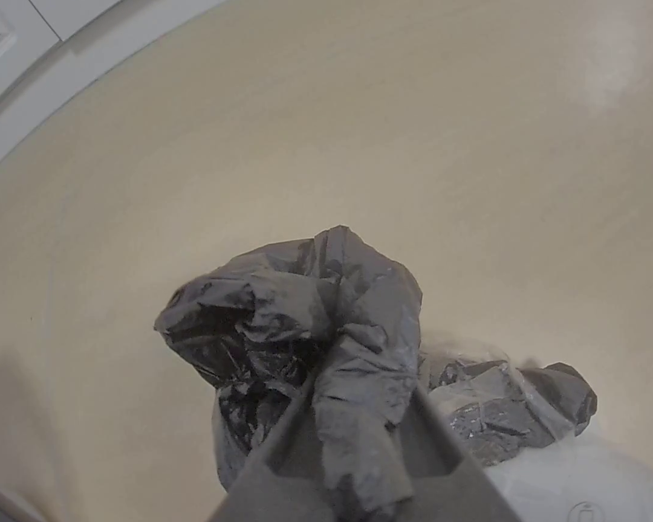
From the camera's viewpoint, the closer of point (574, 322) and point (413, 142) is point (574, 322).
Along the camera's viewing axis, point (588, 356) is 4 in out.
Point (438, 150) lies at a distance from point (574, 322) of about 5 in.
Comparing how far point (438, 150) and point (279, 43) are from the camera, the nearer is point (438, 150).
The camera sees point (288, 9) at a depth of 11 in.
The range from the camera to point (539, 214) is 5 in.
